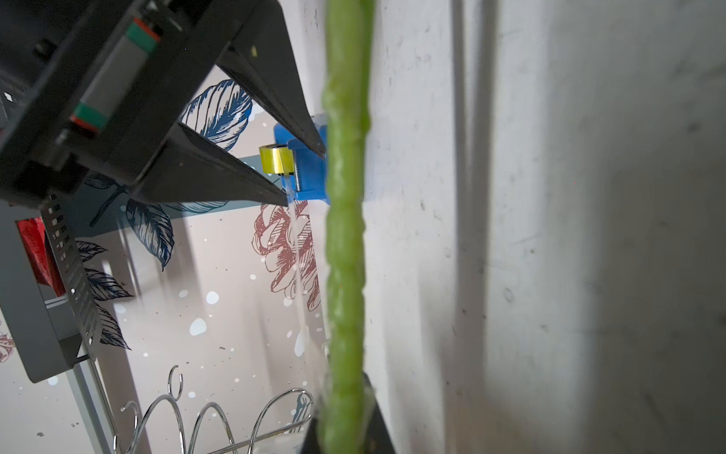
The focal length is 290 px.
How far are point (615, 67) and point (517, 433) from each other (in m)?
0.092

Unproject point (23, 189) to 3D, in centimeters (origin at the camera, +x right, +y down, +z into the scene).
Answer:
(-9.9, -1.0, 7.9)

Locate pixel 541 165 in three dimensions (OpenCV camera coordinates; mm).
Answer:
(40, -13, 68)

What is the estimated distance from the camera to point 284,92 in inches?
4.57

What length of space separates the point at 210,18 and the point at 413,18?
0.069 m

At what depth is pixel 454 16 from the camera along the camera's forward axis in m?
0.086

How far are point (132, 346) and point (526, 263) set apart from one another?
2.224ft

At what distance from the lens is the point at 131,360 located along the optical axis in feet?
1.731

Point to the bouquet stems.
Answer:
[345, 257]

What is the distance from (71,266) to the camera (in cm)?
37.9

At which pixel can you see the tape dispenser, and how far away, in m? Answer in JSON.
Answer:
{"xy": [311, 185], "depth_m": 0.188}

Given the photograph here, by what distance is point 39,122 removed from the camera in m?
0.073

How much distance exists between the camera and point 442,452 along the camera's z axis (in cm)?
14.7

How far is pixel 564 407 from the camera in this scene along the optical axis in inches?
2.95

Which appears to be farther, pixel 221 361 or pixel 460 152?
pixel 221 361

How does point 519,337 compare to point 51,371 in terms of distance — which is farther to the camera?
point 51,371

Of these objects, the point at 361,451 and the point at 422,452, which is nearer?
the point at 361,451

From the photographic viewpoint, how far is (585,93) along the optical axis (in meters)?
0.057

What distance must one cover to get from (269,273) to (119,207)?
0.276m
